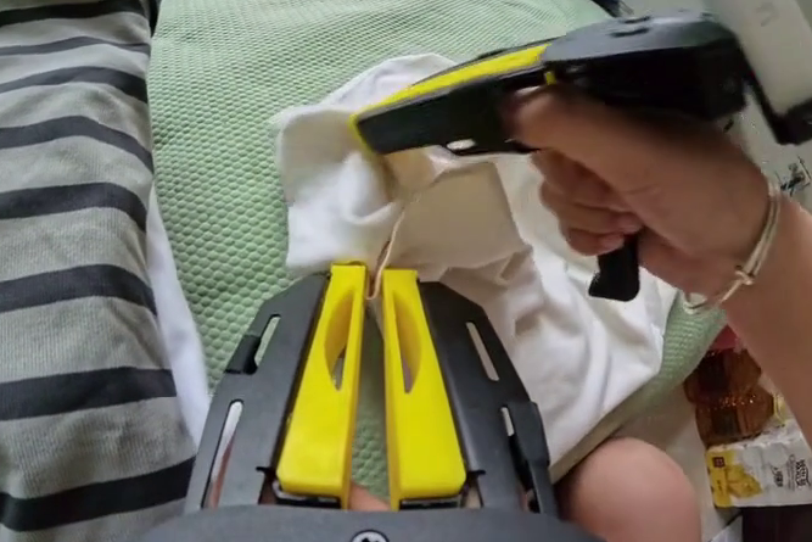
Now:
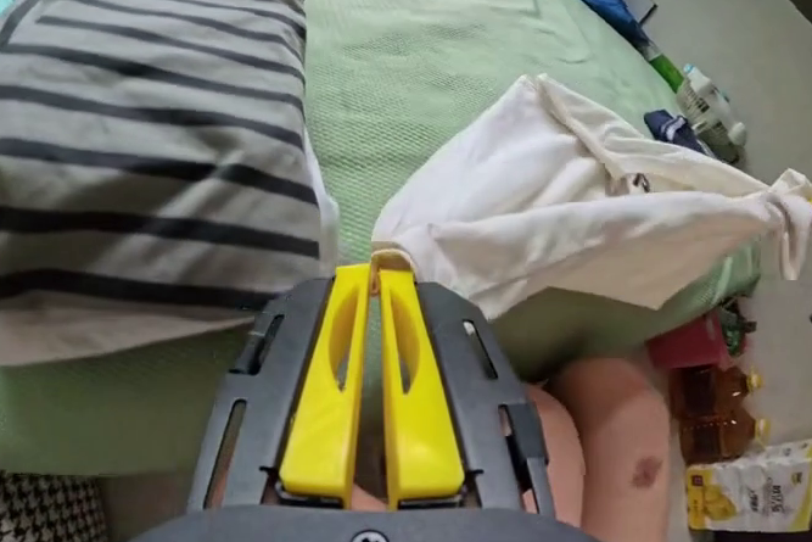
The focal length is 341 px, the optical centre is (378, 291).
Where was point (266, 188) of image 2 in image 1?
[98, 505]
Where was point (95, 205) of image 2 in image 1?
out of view
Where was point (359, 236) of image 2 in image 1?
hidden
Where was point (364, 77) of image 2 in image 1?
[282, 113]
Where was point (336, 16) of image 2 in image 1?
[239, 25]
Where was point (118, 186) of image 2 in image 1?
out of view
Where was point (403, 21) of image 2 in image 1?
[334, 15]
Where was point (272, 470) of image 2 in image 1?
on the gripper
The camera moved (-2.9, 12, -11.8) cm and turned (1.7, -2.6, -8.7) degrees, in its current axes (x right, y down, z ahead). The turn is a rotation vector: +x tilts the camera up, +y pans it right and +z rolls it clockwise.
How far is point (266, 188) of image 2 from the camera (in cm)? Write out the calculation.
Same point in image 1: (98, 505)
Lens distortion: too large to triangulate
Depth: about 19.5 cm
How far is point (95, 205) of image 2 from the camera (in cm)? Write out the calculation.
Same point in image 1: out of view, so can't triangulate
Depth: about 14.0 cm
